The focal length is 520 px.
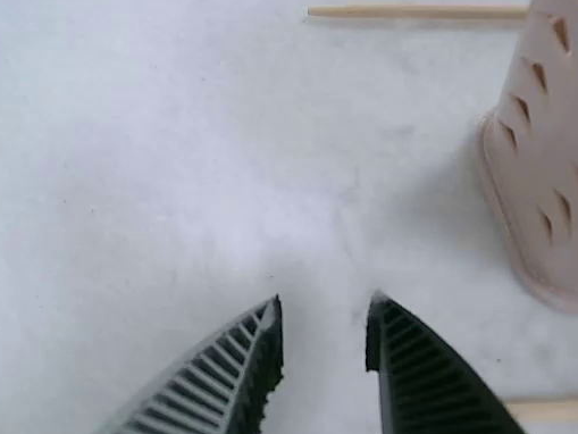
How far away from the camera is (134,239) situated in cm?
19.1

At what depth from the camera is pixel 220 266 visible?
0.185m

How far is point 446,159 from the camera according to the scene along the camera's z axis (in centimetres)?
18.2

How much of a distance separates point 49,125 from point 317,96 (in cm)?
10.8

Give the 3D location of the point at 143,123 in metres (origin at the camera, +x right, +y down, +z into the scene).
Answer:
(-0.057, -0.037, 0.203)

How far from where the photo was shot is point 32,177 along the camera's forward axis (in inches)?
8.00

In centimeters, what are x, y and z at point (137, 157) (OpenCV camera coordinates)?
(-5.8, -2.3, 19.9)

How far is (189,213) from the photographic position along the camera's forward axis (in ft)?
0.628

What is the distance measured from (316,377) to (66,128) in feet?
0.447

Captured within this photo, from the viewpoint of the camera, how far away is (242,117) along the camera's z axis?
0.197 m

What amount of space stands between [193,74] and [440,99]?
3.76 inches

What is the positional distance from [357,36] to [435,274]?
0.311 ft

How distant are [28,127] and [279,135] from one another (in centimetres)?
10.3

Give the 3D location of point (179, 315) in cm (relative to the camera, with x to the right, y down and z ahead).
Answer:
(-3.8, 3.4, 18.2)

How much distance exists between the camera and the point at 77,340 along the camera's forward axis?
0.187 meters

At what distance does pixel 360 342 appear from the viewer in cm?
17.2

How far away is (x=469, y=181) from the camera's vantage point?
0.589ft

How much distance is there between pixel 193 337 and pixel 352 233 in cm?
6.6
